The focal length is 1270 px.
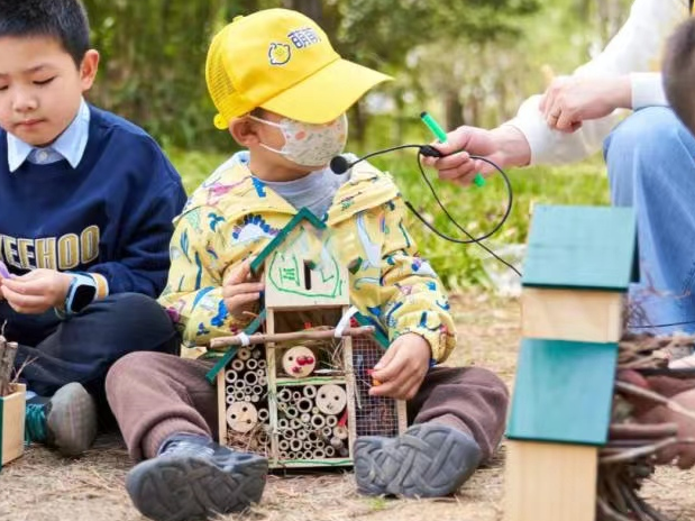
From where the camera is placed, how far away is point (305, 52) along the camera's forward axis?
2906 mm

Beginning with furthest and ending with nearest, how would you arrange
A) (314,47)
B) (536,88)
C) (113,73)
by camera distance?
(536,88)
(113,73)
(314,47)

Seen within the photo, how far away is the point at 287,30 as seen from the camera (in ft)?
9.55

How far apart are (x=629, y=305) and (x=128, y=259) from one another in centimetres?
146

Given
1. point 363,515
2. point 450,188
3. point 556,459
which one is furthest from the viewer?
point 450,188

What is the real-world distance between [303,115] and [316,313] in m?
0.45

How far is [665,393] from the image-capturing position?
2173 mm

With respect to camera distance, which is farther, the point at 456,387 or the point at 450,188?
the point at 450,188

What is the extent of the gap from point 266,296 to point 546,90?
87 cm

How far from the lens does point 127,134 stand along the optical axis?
3339 millimetres

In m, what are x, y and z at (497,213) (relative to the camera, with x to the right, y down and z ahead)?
(0.70, -0.22, 5.94)

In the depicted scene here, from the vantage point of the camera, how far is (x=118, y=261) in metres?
3.30

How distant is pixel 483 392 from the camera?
2841mm

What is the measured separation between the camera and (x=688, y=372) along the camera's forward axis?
7.05 ft

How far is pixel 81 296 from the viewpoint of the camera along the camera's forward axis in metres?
3.11

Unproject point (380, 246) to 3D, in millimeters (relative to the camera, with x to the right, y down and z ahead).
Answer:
(74, -32, 2911)

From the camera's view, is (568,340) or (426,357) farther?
(426,357)

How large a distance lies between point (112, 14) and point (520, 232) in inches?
213

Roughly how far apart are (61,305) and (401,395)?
0.90 meters

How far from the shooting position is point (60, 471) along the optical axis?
9.39 feet

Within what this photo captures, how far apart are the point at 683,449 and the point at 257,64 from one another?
4.32 ft

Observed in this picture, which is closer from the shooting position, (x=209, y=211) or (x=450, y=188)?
(x=209, y=211)

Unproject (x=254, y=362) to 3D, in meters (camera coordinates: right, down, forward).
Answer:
(-0.21, 0.23, 2.83)
